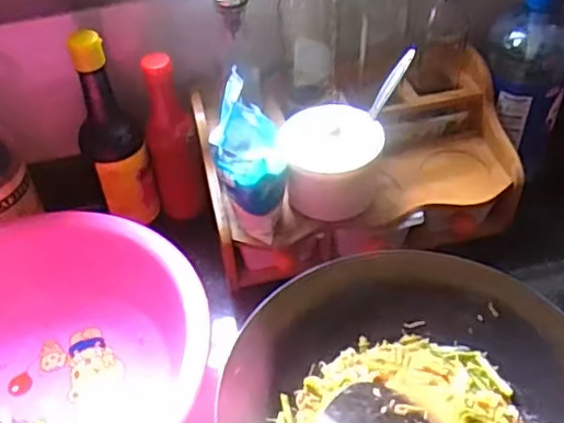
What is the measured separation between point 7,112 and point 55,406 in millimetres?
389

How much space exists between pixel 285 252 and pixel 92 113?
0.245m

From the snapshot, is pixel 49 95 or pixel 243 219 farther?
pixel 49 95

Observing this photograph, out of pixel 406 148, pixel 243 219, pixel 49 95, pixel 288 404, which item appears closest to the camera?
pixel 288 404

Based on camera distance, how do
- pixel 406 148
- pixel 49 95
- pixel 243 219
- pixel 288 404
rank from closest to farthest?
pixel 288 404 < pixel 243 219 < pixel 406 148 < pixel 49 95

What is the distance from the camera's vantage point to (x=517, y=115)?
0.715 metres

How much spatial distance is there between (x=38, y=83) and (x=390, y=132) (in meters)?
0.431

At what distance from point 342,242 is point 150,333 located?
0.222m

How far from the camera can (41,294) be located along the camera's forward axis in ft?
2.118

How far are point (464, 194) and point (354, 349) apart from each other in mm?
201

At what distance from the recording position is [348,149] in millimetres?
609

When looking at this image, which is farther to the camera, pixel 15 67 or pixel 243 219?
pixel 15 67

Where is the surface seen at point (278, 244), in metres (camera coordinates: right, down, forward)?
(-0.003, 0.034, 0.650)

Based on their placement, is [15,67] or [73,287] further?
[15,67]

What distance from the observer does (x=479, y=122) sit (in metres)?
0.735

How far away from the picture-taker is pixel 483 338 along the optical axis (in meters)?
0.595

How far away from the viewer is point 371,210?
662 millimetres

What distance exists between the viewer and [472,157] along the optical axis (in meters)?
0.704

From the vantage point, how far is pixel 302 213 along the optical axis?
0.642 m

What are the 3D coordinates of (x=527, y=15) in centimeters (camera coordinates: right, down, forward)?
(25.8, -20.6, 69.0)

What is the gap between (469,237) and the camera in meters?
0.714

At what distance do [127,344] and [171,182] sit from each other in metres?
0.191

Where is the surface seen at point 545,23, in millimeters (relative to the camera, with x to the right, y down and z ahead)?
(273, -195, 680)
